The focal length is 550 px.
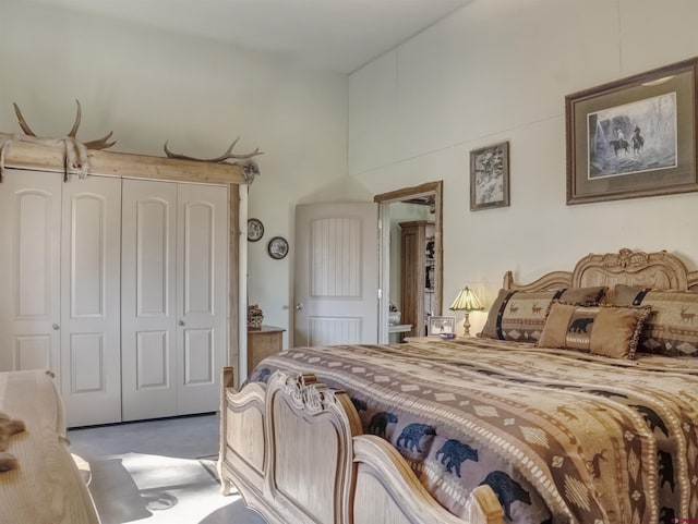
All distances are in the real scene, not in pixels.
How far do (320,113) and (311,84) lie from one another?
0.32 metres

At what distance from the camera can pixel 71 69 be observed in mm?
4672

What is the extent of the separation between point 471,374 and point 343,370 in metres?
0.52

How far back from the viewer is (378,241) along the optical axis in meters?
5.52

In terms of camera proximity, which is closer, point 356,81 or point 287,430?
point 287,430

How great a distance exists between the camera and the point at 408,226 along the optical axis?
7.34 metres

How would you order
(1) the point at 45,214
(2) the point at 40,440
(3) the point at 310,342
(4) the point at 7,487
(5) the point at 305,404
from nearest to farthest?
(4) the point at 7,487 < (2) the point at 40,440 < (5) the point at 305,404 < (1) the point at 45,214 < (3) the point at 310,342

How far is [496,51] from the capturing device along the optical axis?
4246mm

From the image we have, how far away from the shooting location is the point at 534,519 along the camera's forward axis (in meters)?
1.25

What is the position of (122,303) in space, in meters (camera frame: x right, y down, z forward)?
(-1.80, 0.33, 4.34)

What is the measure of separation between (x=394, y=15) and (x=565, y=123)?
196 centimetres

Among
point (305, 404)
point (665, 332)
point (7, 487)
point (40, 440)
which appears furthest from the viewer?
point (665, 332)

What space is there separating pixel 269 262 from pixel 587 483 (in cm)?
450

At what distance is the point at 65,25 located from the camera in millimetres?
4645

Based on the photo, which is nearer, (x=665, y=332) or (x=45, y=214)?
(x=665, y=332)

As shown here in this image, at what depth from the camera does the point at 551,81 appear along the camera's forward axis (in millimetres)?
3801

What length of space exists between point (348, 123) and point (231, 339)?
9.17 feet

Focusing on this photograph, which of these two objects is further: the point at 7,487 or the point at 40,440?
the point at 40,440

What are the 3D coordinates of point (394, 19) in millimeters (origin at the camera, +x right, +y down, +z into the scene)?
(400, -2152, 4836)

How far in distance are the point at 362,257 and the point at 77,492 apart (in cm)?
468

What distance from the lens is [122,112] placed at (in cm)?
488

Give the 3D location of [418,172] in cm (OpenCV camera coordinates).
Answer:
(64, -82, 504)

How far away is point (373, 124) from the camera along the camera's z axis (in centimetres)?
568
